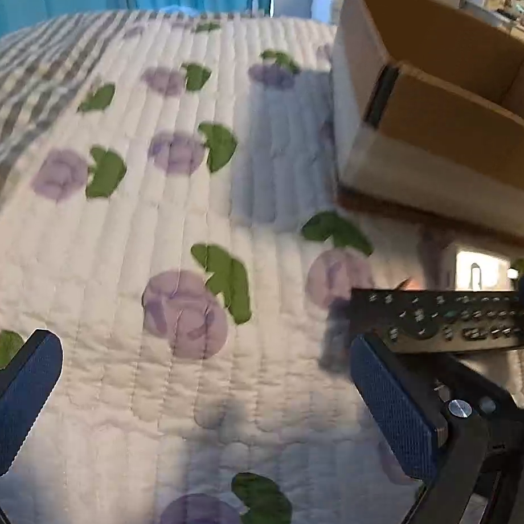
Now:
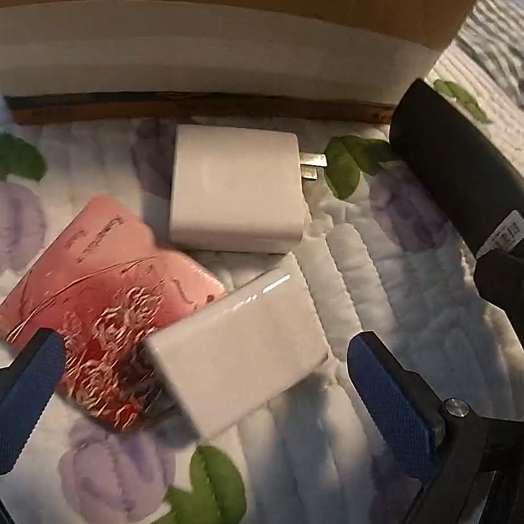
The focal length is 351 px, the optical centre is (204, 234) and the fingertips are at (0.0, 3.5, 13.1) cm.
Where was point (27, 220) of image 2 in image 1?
[363, 284]
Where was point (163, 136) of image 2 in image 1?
[430, 240]
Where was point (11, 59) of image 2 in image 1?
[374, 168]
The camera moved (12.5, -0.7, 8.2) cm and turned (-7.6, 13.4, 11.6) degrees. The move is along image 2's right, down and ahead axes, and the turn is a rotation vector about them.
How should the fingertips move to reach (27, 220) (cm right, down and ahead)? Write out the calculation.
Match in image 1: (363, 284)
Lens distortion: too large to triangulate
Depth ≈ 13.5 cm
Right of the camera ≈ -7.5 cm
Down from the camera ≈ -0.6 cm
From the fingertips = (right, down, depth) - fingertips = (-7.5, -0.6, 13.5) - (0.0, 3.5, 13.1) = (-7.5, -4.1, 0.4) cm
Is that point where the fingertips would close? no
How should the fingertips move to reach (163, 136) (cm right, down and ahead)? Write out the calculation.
Match in image 1: (430, 240)
Lens distortion: too large to triangulate
Depth ≈ 16.2 cm
Right of the camera ≈ -2.0 cm
Down from the camera ≈ -4.7 cm
From the fingertips = (right, down, depth) - fingertips = (-2.0, -4.7, 16.2) - (0.0, 3.5, 13.1) = (-2.0, -8.2, 3.1) cm
Is that point where the fingertips would close? no
